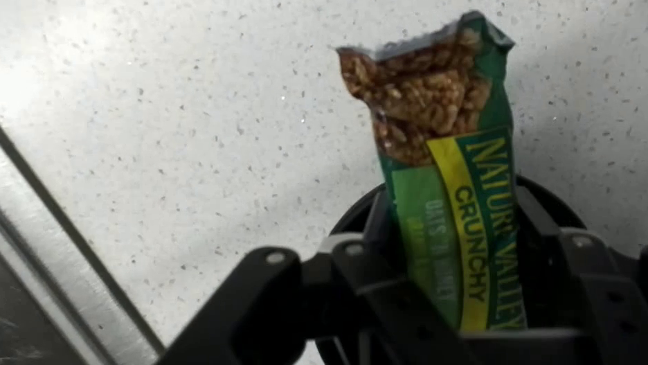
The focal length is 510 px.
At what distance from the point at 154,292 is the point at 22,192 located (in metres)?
0.086

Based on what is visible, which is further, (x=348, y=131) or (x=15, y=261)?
(x=15, y=261)

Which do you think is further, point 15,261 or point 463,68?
point 15,261

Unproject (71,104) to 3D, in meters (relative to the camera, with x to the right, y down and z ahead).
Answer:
(-0.127, -0.040, 0.264)

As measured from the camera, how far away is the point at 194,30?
248 mm

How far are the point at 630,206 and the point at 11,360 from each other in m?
0.503

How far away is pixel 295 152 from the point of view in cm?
25.9

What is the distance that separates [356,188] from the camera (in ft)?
0.857

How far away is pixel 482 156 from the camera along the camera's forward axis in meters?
0.139

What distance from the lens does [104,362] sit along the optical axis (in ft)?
0.989

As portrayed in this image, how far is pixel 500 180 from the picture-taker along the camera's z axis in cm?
14.1

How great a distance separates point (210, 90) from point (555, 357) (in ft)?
0.683

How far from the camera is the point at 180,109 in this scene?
0.259 meters

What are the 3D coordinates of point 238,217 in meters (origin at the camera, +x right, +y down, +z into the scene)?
(-0.045, 0.018, 0.272)

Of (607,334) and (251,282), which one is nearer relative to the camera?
(607,334)

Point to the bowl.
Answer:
[356, 219]

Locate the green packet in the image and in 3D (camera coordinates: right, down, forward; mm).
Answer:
[442, 151], at (33, -9, 139)

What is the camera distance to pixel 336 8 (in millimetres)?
238

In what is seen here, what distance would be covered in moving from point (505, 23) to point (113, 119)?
200 millimetres
